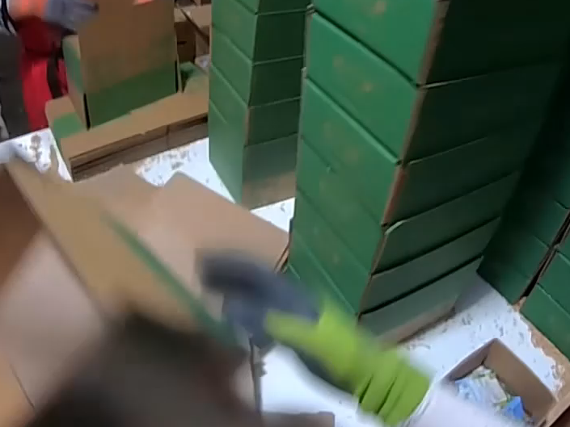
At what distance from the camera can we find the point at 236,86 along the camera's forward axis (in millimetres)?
872

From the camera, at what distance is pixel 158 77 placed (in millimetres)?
1113

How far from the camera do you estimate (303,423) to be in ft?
2.243

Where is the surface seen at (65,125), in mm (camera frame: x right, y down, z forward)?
(-564, -218, 1172)

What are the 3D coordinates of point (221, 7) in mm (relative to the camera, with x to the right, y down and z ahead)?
(-115, -374, 843)

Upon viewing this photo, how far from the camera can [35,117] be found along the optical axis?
1.232 meters

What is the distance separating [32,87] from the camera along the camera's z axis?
46.30 inches

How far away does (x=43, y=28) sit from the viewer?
1.088m

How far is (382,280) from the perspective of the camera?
2.037 ft

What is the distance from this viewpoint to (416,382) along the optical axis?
1.119ft

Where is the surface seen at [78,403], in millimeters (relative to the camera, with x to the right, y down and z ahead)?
(-123, 119, 268)

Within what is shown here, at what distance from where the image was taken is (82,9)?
0.985m
